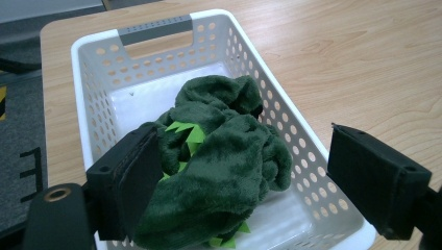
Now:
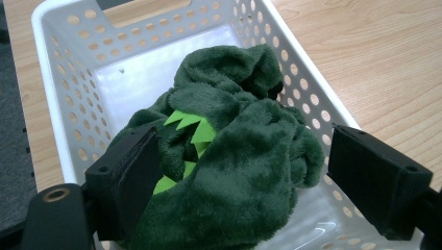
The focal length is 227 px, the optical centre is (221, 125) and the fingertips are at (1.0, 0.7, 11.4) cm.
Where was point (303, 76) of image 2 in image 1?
[276, 99]
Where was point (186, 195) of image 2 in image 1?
[179, 182]
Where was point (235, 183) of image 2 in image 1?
[218, 170]
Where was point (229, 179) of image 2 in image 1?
[214, 168]
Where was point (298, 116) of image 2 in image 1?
[273, 131]
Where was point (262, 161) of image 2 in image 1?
[239, 156]
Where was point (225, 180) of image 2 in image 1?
[210, 168]
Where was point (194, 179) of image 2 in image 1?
[186, 170]
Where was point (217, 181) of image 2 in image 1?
[204, 169]
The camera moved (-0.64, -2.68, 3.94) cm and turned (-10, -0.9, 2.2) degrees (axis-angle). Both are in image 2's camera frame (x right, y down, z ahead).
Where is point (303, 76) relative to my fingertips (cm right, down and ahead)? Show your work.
Match in image 1: (276, 99)
Lens distortion: small
With the camera's turn undone = (276, 99) rotated by (10, 0.9, -2.2) degrees = (280, 55)
Disparity in x = 280 − 303 = -23 px
Pixels from centre = 280 − 221 = 59 px
Depth = (focal length × move right − pixels from centre × move ahead) / disparity = (227 × (-0.64) − 59 × 3.94) / (-23) = (-145.28 − 232.46) / (-23) = -377.74 / (-23) = 16.4 cm
Right of the camera = (x − centre x) × depth / focal length = (303 − 221) × 16.4 / 227 = 5.9 cm
Down from the camera = (y − centre y) × depth / focal length = (76 − 125) × 16.4 / 227 = -3.5 cm
From the fingertips = (right, down, depth) − fingertips = (5.9, -3.5, 16.4) − (1.0, 0.7, 11.4) = (4.9, -4.2, 5.0) cm
Between the fingers? no
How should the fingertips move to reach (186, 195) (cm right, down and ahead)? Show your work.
Match in image 1: (179, 182)
Lens distortion: small
With the camera's turn undone = (179, 182) rotated by (10, 0.9, -2.2) degrees = (185, 143)
Disparity in y = 143 − 195 = -52 px
Pixels from centre = 143 − 125 = 18 px
Depth = (focal length × move down − pixels from centre × move ahead) / disparity = (227 × (-2.68) − 18 × 3.94) / (-52) = (-608.36 − 70.92) / (-52) = -679.28 / (-52) = 13.1 cm
Right of the camera = (x − centre x) × depth / focal length = (186 − 221) × 13.1 / 227 = -2.0 cm
Down from the camera = (y − centre y) × depth / focal length = (195 − 125) × 13.1 / 227 = 4.0 cm
From the fingertips = (right, down, depth) − fingertips = (-2.0, 4.0, 13.1) − (1.0, 0.7, 11.4) = (-3.0, 3.3, 1.7) cm
Between the fingers? no
